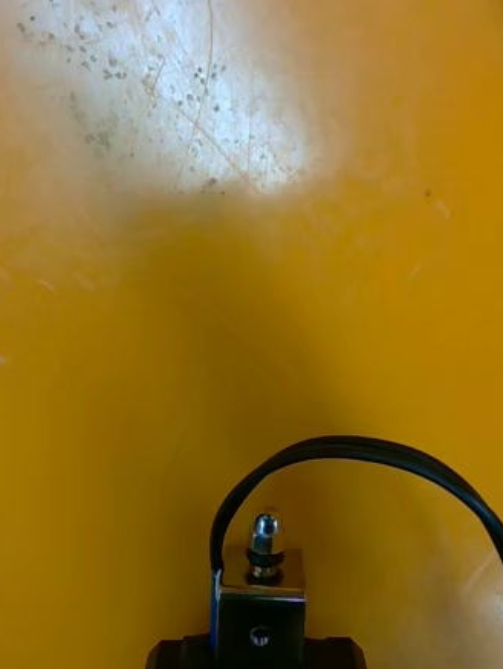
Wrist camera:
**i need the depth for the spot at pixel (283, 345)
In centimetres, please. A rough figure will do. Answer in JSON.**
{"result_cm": 10}

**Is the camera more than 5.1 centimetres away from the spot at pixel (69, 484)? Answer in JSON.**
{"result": true}

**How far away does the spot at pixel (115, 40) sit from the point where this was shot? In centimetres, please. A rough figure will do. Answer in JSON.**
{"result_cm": 9}

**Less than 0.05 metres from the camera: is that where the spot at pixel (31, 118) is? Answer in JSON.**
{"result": false}

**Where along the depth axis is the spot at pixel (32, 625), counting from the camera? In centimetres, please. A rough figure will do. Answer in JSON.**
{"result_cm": 10}

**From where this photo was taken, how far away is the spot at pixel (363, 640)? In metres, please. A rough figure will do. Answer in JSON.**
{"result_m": 0.10}

